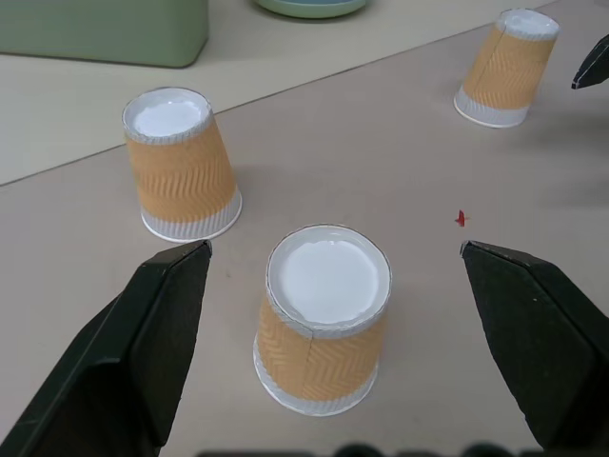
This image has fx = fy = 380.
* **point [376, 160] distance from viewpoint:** 12.8 inches
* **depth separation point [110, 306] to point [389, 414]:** 4.9 inches
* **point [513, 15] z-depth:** 13.0 inches
